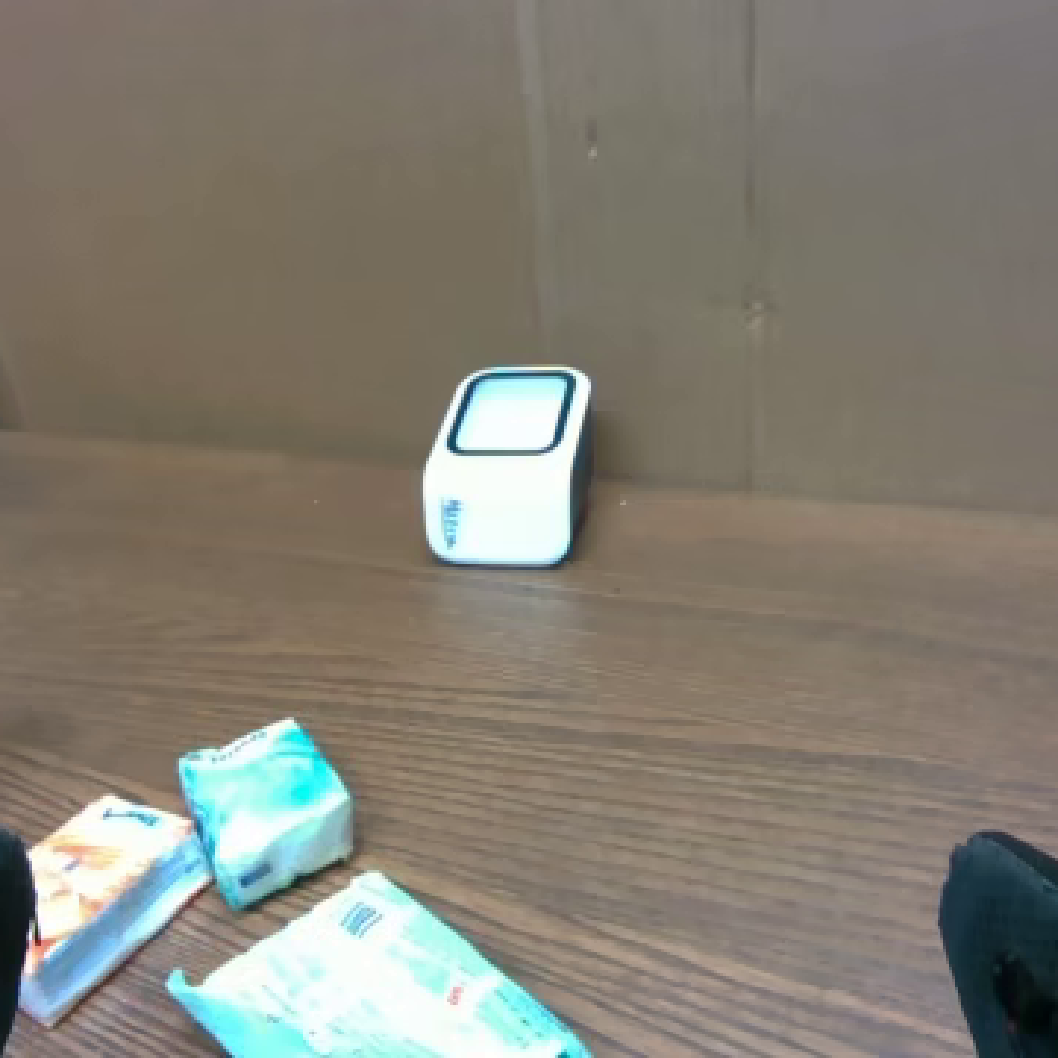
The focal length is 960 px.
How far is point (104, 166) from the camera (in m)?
0.80
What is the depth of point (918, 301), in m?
0.54
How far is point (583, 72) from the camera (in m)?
0.58
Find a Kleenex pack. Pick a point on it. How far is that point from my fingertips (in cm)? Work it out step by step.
Where the fingertips would meet: at (492, 875), depth ≈ 9.5 cm
Kleenex pack: at (271, 803), depth ≈ 34.9 cm
Ahead = object depth − fingertip depth = 34.9 − 9.5 = 25.4 cm
Right of the fingertips ≈ -8.1 cm
Down from the fingertips ≈ 6.7 cm
Distance = √(ahead² + right² + down²) = √(25.4² + (-8.1)² + 6.7²) = 27.5 cm
